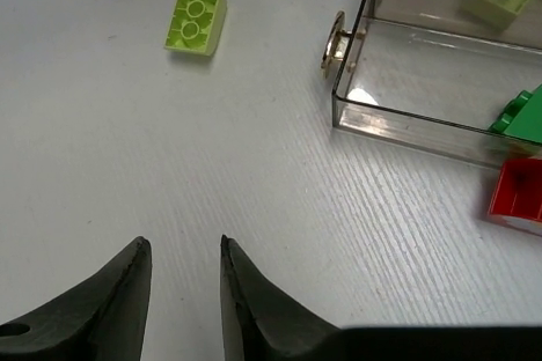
**Cropping slivers off the image's upper edge, which object is lost sooner, the lime-green brick at x=199, y=12 or the dark green lego at x=534, y=115?**
the lime-green brick

**Which edge of the image, right or left, is the gripper closer to than the dark green lego at x=534, y=115 is?**
left

**Suppose the image is cut in two down the middle and only the left piece is saved. Is the dark green lego at x=534, y=115 in the saved piece?**
no

**If the gripper slid straight sideways into the red lego at x=534, y=196, which side of the red lego at x=534, y=196, as the camera sees it, would not take the hit, right or left?**
right

**If the image's left-right axis were kept as is, which side of the lime-green brick at x=199, y=12 would the red lego at x=534, y=196 be on: left or right?**
right

